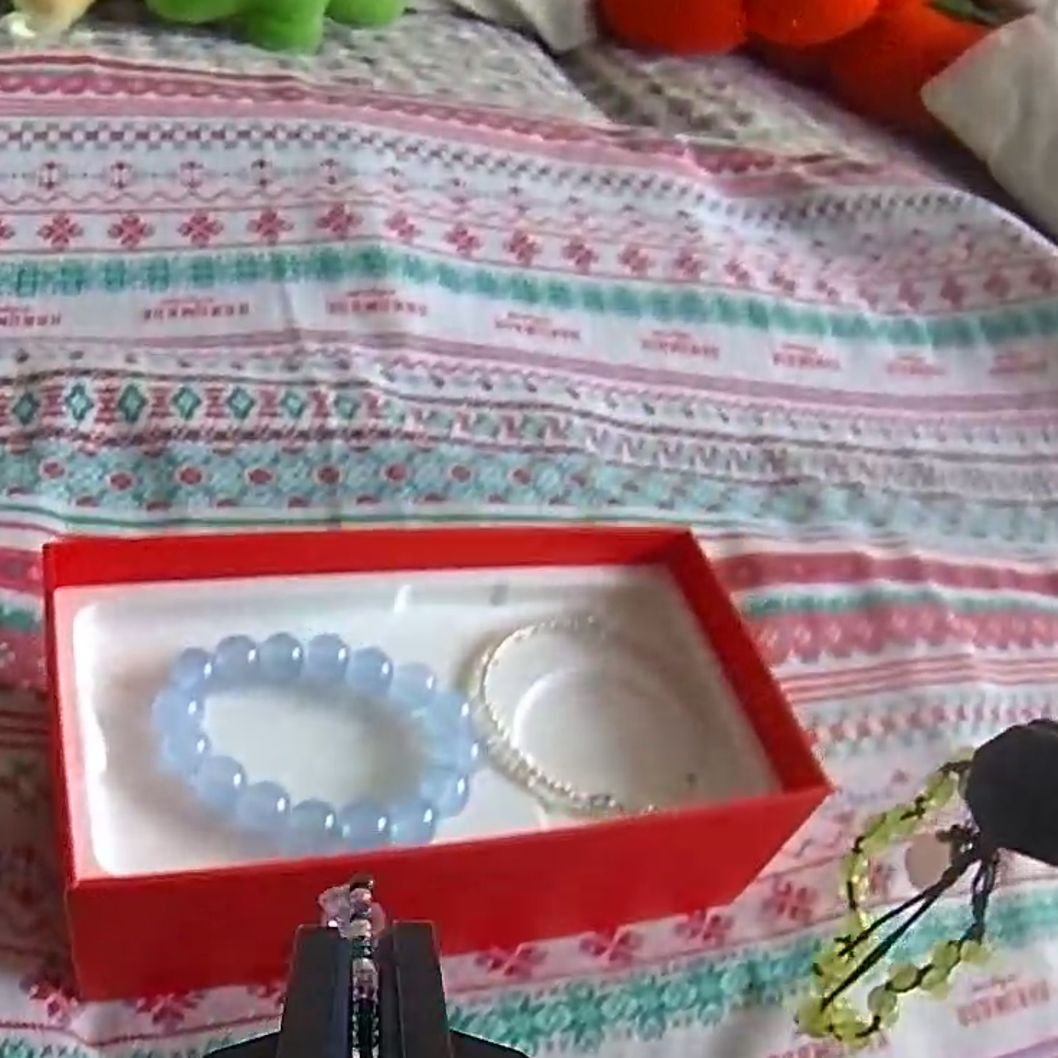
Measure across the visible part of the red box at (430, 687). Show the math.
Real size ~ 10.9 cm
Edges: (414, 530), (459, 949)
Apparent size = sqrt((459 - 414)**2 + (949 - 530)**2) = 421 px
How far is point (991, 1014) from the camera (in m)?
0.271
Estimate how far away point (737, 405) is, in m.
0.449
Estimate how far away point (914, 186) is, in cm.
50.8
